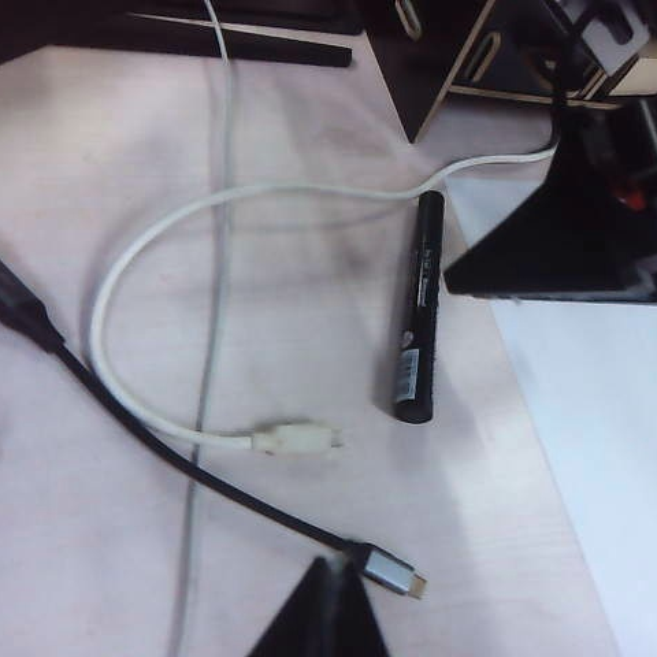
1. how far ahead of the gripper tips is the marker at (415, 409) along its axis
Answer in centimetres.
16.2 cm more.
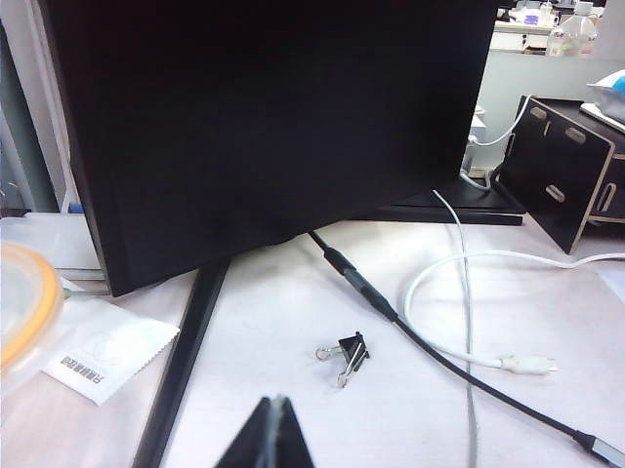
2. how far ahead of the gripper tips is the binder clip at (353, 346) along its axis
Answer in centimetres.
16.3 cm more.
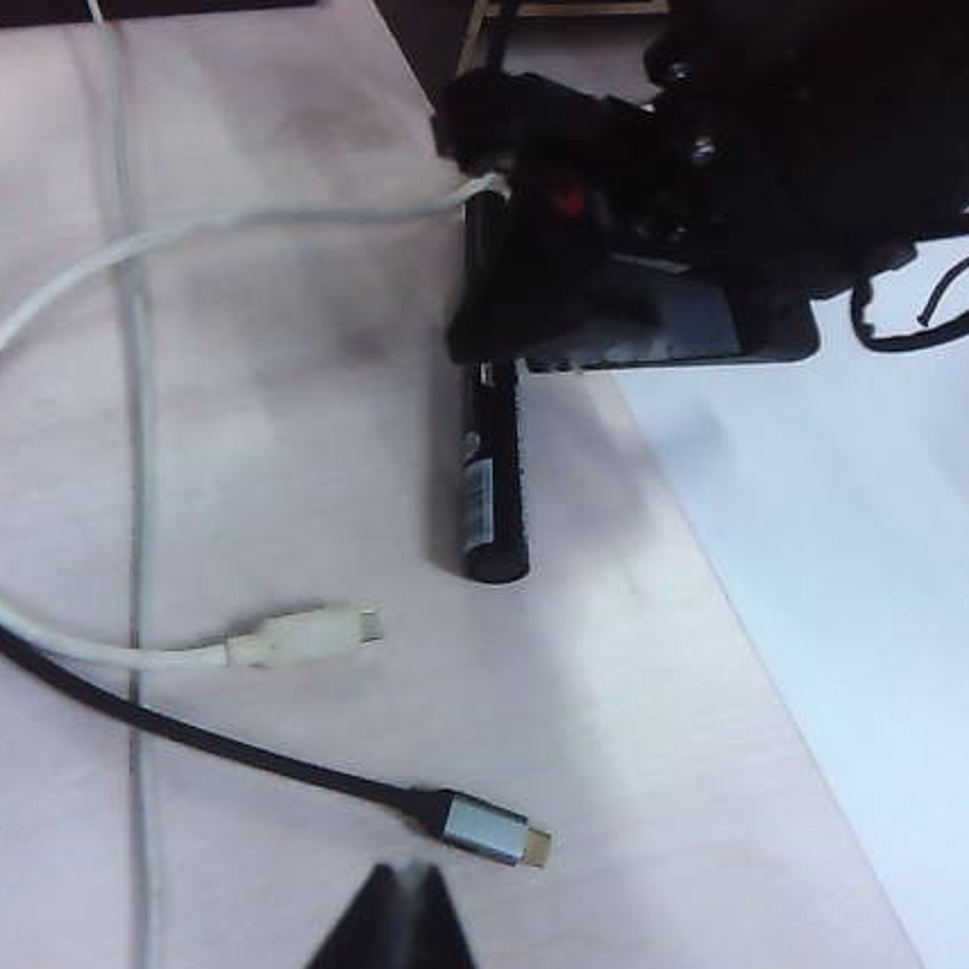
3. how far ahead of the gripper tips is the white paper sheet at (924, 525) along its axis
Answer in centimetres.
23.0 cm more.
